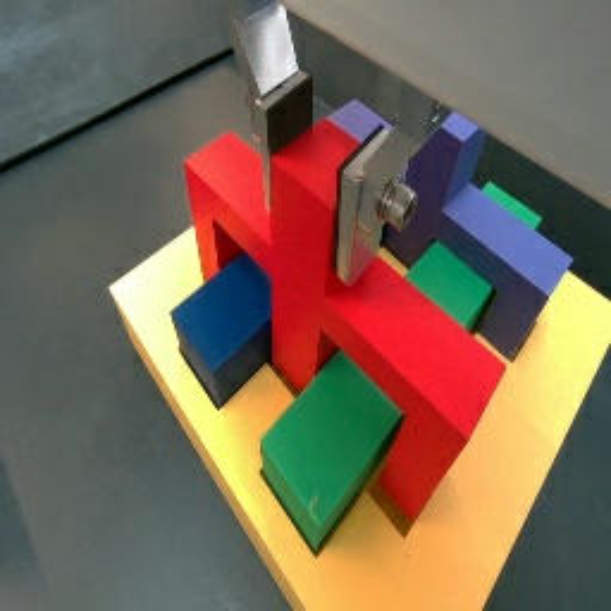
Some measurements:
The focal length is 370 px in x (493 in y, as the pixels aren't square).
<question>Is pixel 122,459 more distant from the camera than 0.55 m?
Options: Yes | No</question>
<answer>No</answer>
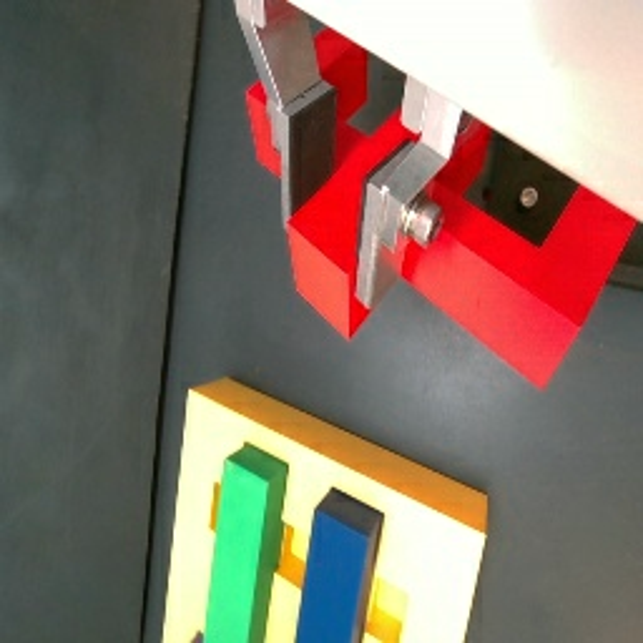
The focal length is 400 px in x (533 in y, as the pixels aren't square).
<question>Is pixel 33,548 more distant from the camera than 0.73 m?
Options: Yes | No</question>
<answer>No</answer>
